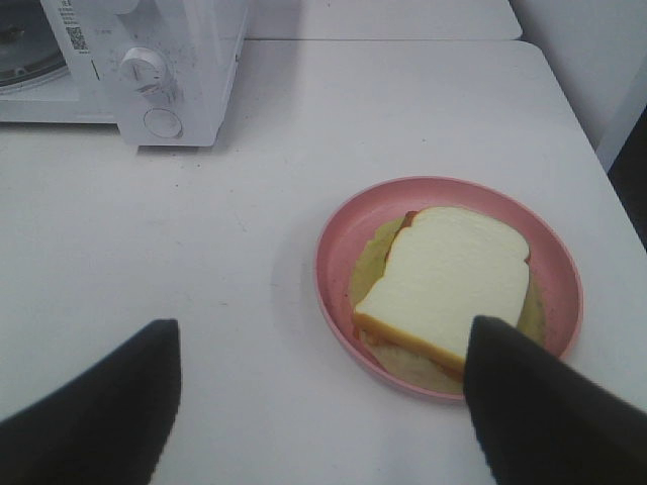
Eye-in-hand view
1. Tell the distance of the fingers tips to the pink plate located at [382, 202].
35.2 centimeters.
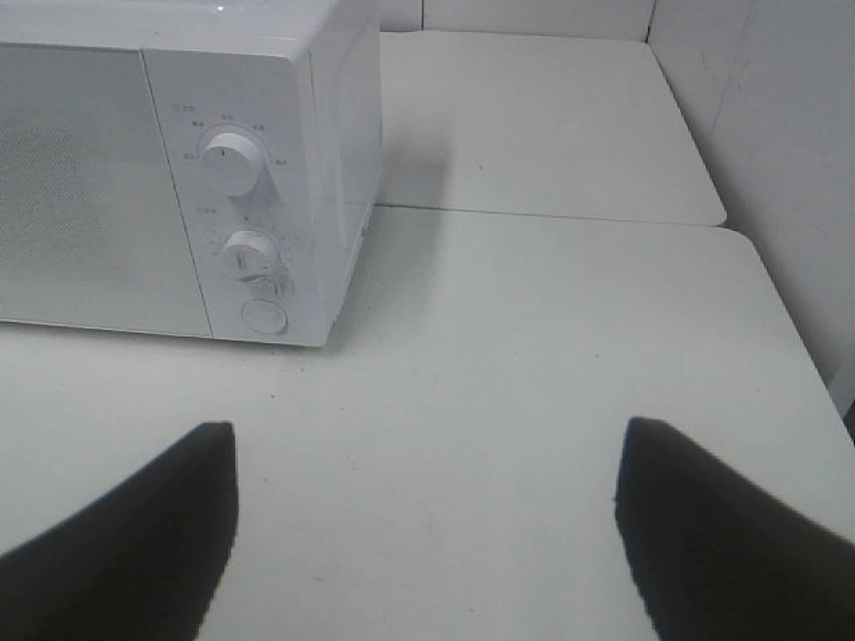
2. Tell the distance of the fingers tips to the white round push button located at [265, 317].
42.0 centimeters.
